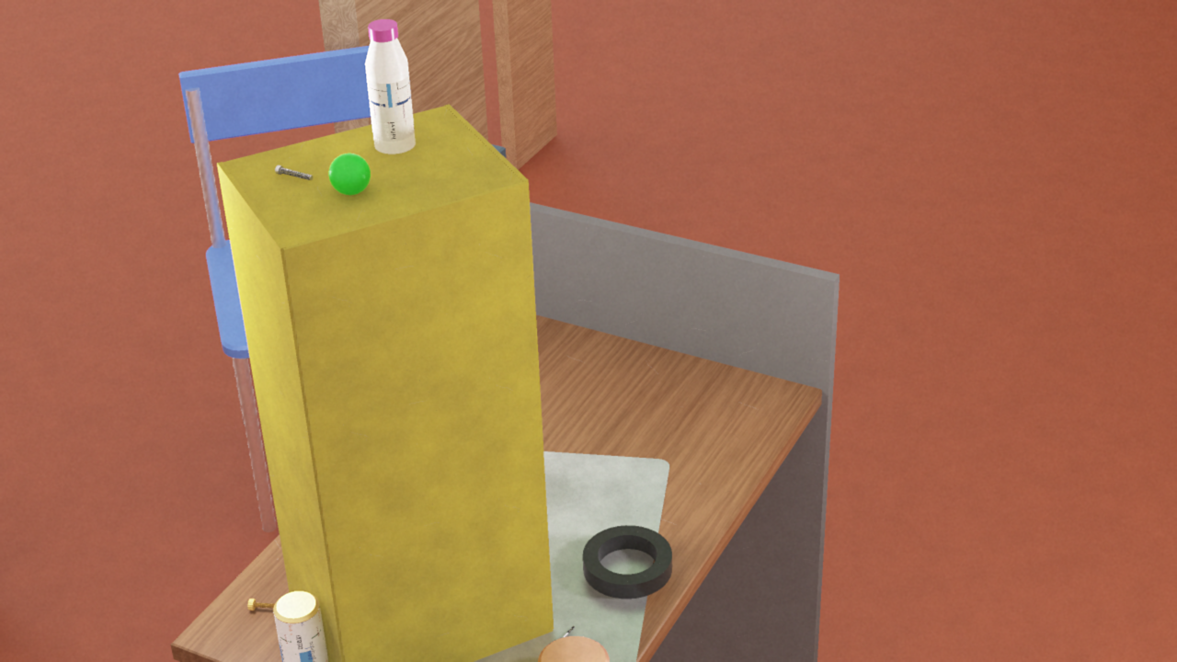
> The spot at pixel column 1001, row 362 or the ball located at column 349, row 174, which one's closer?
The ball located at column 349, row 174 is nearer.
> what depth is the bottle located at column 389, row 89 at
Measure in meters. Roughly is fine.
Around 1.8 m.
> Quick one: how much further out is the spot at pixel column 915, row 142 than the spot at pixel column 494, row 606? Measure in meters. Roughly is fine.
2.8 m, approximately.
> Is the bolt located at column 292, row 173 at less than 0.93 m from the camera?
no
